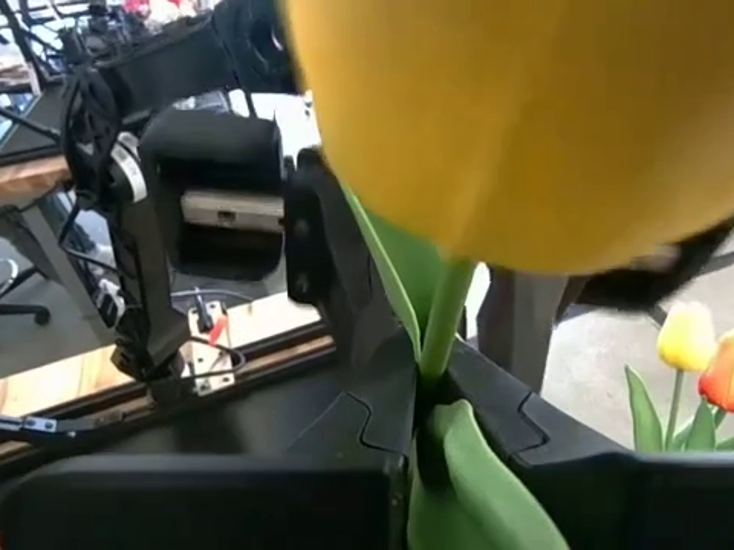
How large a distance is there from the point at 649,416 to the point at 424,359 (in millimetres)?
339

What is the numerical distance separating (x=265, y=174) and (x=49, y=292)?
2.608m

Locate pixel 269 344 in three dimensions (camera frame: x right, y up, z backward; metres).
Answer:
(-0.142, -0.102, -0.738)

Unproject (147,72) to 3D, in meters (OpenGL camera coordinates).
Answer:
(-0.137, 0.127, -0.311)

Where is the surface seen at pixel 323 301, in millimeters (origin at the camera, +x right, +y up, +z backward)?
(-14, -9, -163)

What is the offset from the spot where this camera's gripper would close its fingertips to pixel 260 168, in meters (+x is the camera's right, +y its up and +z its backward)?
(-0.047, 0.050, -0.046)

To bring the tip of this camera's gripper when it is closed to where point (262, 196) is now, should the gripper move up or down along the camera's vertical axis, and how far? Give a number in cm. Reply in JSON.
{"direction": "up", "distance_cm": 4.3}

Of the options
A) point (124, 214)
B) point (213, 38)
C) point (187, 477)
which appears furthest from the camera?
point (124, 214)

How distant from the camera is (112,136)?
36.2 centimetres

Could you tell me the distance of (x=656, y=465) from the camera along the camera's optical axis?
0.035 m

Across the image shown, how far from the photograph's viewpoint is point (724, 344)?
10.66 inches

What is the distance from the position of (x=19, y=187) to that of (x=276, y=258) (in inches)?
62.11

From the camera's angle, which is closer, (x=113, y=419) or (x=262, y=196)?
(x=262, y=196)

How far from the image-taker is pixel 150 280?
0.514 m

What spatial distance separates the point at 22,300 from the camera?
2311 millimetres

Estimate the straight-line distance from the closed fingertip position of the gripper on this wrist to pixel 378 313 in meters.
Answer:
0.028

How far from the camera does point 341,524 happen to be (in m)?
0.035

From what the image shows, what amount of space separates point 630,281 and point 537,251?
12.0 cm

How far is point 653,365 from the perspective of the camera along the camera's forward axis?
165.1 cm

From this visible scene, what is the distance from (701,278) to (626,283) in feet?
7.157

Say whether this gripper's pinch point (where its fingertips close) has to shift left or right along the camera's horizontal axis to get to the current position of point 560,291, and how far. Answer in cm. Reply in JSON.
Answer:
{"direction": "right", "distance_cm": 4.1}

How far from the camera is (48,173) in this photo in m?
1.422

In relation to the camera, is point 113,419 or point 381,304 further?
point 113,419

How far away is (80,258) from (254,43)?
168.6 centimetres

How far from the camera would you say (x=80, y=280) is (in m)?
1.658

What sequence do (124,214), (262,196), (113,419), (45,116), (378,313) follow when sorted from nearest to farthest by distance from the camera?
1. (378,313)
2. (262,196)
3. (124,214)
4. (113,419)
5. (45,116)

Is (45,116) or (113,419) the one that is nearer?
(113,419)
